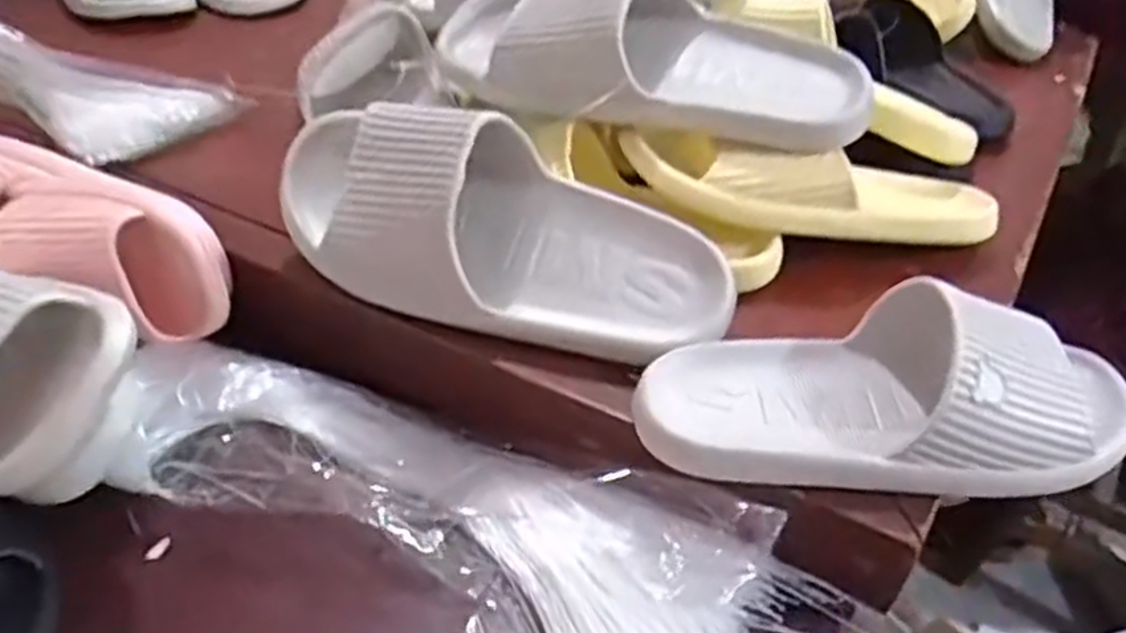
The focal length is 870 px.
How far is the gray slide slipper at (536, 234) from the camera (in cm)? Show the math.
Opposite edges: (280, 173), (735, 280)
True size across the view ~ 26.9 cm
Size in the image = sqrt((735 - 280)**2 + (280 - 173)**2) = 467 px
Distance = focal length * true size / size in the image = 870 * 26.9 / 467 = 50.1 cm
